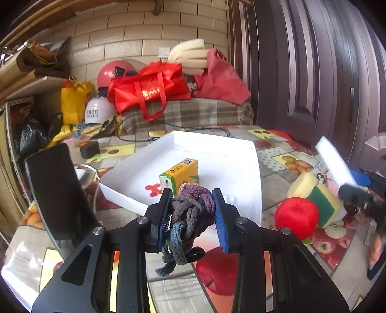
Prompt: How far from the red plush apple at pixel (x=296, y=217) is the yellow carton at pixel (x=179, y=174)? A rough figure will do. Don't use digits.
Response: One hundred seventy-two millimetres.

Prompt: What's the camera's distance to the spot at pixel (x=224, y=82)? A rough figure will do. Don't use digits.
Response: Six hundred ninety-nine millimetres.

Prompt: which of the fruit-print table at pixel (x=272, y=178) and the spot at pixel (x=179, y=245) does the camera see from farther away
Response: The fruit-print table at pixel (x=272, y=178).

